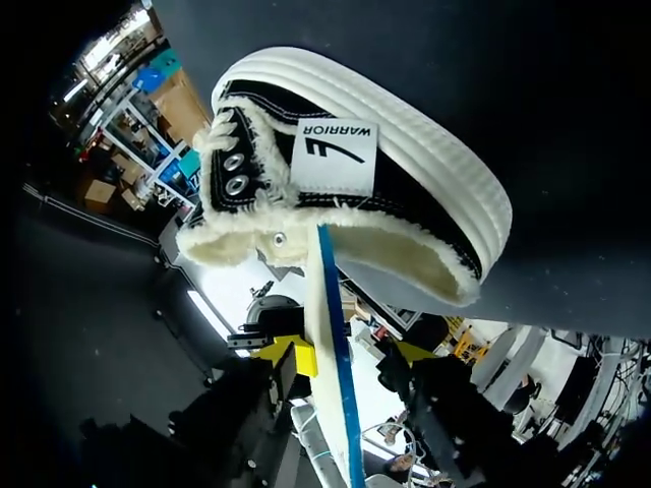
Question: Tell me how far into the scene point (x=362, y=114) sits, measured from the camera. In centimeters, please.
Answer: Approx. 7.9 cm

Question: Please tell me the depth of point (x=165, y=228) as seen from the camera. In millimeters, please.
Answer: Approx. 2889 mm

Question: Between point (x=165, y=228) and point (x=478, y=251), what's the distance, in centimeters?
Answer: Approx. 429.2 cm

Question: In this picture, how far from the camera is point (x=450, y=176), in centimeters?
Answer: Approx. 7.5 cm

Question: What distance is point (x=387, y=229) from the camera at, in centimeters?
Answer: Approx. 7.9 cm

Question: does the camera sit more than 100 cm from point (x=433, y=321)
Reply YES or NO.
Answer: YES

